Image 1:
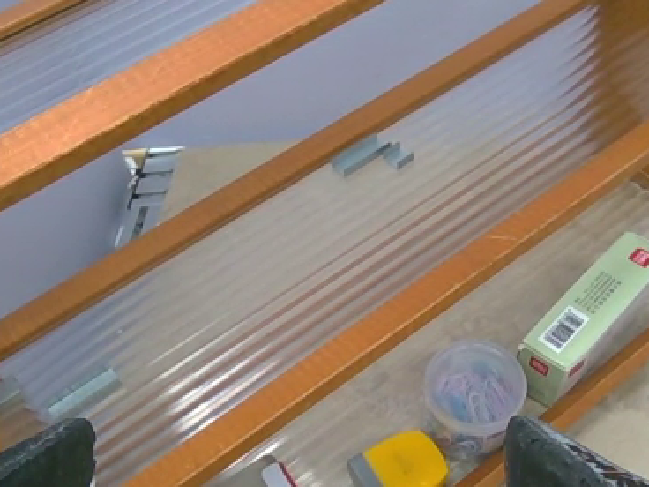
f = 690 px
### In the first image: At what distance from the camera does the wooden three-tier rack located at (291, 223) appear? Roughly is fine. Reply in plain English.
Somewhere near 0.37 meters.

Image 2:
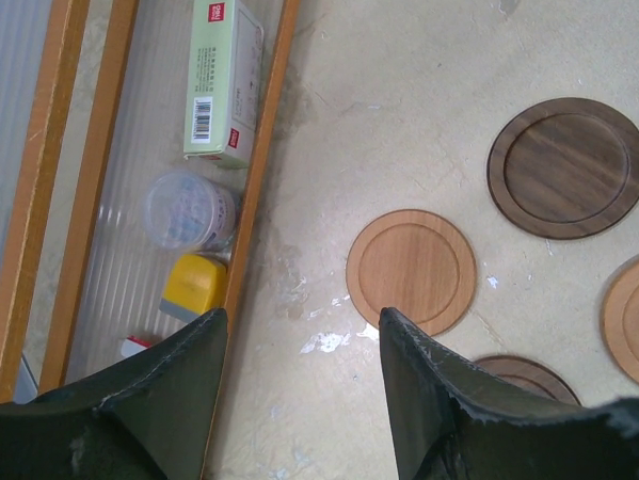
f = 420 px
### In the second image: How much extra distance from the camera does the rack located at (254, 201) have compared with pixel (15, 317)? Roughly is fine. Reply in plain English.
The rack located at (254, 201) is farther by 0.11 meters.

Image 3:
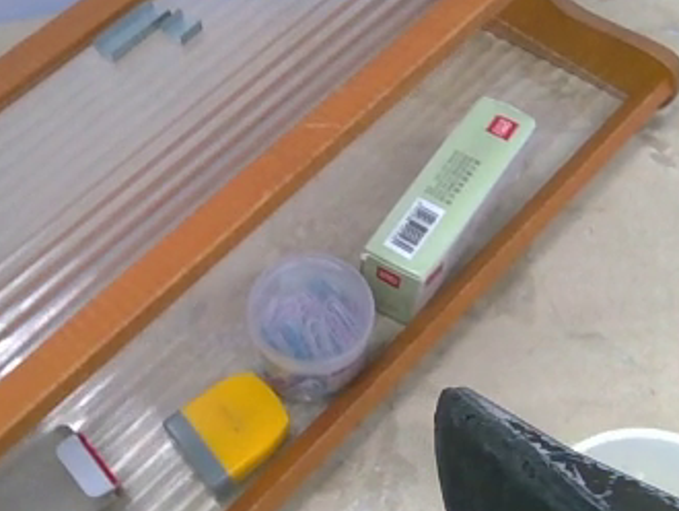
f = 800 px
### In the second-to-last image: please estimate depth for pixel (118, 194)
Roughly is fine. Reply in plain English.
0.39 meters or so.

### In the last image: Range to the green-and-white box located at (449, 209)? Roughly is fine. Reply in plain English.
Its depth is about 0.40 meters.

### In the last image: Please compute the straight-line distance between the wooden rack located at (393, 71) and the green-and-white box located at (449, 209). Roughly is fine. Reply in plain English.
Estimated: 0.11 meters.

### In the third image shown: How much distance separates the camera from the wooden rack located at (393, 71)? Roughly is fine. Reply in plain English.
0.31 meters.

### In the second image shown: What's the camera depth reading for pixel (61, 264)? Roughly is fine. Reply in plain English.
It's roughly 0.41 meters from the lens.

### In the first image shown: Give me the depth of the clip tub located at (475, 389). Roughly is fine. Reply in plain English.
0.41 meters, roughly.

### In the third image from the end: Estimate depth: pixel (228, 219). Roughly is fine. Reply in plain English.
0.38 meters, roughly.

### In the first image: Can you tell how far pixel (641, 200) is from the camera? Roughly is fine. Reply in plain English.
Estimated at 0.55 meters.

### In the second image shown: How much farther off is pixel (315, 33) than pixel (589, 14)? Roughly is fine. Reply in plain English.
It's 0.07 meters deeper.

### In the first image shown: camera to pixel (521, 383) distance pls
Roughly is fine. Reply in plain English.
Approximately 0.40 meters.

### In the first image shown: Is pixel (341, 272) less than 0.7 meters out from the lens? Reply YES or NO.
YES.

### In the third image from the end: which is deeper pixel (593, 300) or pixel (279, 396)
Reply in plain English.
Pixel (593, 300), I'd say.

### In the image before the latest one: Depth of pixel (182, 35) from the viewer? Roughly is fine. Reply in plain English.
Looks like 0.37 meters.

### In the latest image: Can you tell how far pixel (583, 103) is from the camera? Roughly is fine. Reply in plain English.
0.51 meters or so.

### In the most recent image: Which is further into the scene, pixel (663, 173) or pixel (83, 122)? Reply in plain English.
Pixel (663, 173) is more distant.

